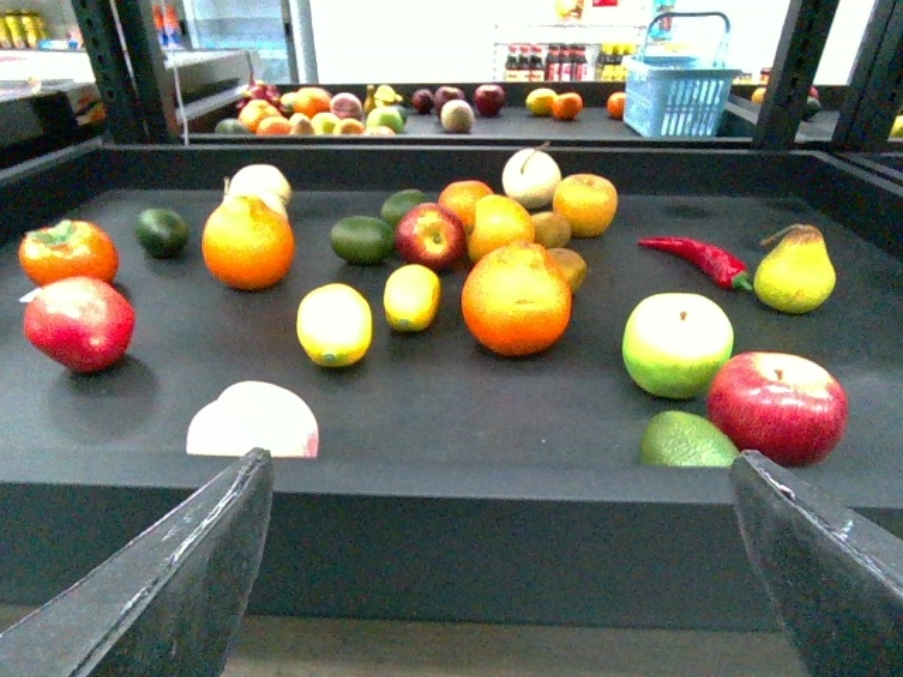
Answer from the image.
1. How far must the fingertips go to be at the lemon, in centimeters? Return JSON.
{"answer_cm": 39.2}
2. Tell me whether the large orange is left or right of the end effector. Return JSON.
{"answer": "right"}
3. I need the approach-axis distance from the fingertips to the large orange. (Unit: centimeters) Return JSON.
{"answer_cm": 36.0}
